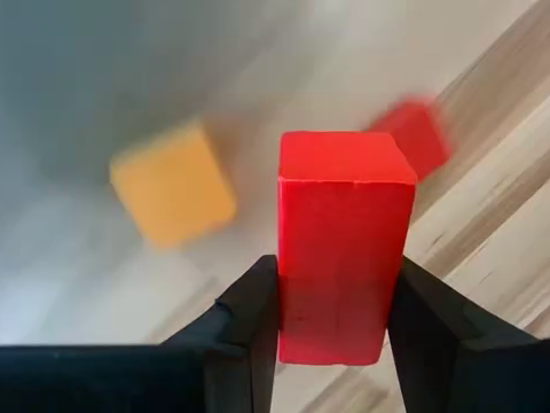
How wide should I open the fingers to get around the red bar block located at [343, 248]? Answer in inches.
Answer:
1.1 inches
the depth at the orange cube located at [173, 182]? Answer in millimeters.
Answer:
Approximately 111 millimeters.
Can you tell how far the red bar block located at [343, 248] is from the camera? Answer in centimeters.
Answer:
Roughly 8.4 centimeters.
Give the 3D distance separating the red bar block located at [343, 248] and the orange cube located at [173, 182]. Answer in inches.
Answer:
Roughly 2.3 inches.
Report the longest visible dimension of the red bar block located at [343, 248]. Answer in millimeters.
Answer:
63 millimeters or so.
